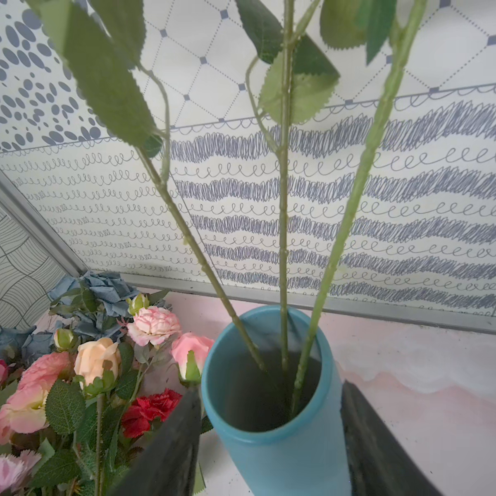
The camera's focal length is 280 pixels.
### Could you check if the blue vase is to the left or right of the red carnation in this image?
Right

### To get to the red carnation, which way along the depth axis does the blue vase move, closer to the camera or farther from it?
Farther

